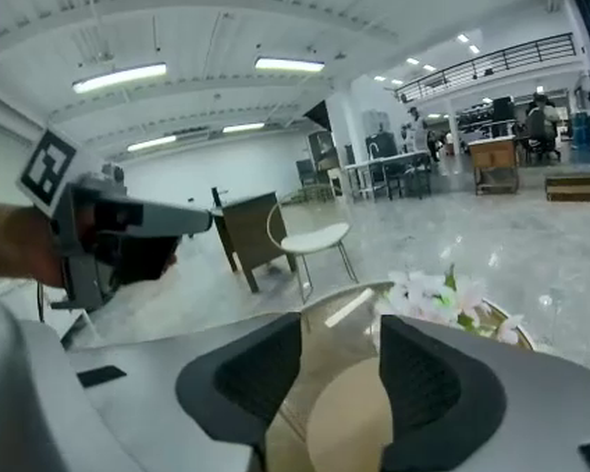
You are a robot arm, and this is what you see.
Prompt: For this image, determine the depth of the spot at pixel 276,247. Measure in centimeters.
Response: around 191.8 cm

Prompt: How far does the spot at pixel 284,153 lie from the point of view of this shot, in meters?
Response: around 5.704 m

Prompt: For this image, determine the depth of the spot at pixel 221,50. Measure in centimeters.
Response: around 240.5 cm

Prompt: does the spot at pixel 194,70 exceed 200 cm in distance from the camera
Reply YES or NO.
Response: YES

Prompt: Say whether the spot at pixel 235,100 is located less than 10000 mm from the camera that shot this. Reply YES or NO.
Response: YES

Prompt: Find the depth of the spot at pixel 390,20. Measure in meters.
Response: around 1.972 m

